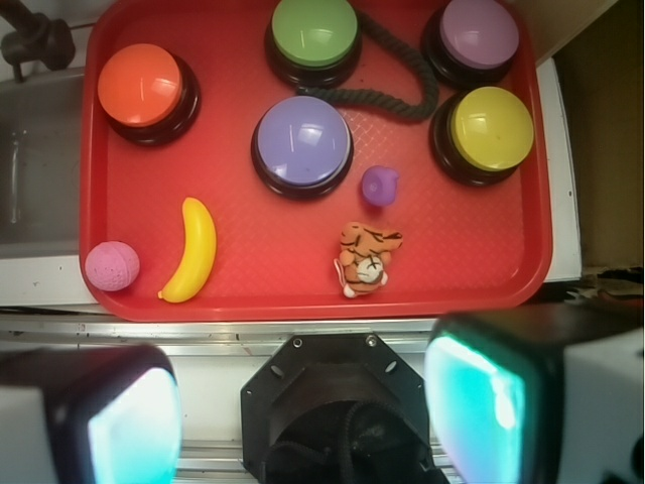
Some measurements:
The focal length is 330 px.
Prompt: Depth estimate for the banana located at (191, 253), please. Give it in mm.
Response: Around 266 mm.

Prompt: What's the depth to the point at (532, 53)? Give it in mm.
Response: Around 287 mm.

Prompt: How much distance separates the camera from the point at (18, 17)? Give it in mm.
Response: Around 247 mm.

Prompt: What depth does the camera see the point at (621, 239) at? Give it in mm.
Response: Around 273 mm.

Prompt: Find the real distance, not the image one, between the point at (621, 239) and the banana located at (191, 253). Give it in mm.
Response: Around 376 mm.

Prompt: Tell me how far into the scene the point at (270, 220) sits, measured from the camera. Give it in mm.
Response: Around 291 mm.

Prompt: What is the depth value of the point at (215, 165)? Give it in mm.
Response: Around 292 mm.

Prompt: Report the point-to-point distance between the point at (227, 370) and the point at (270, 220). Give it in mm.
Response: Around 134 mm.

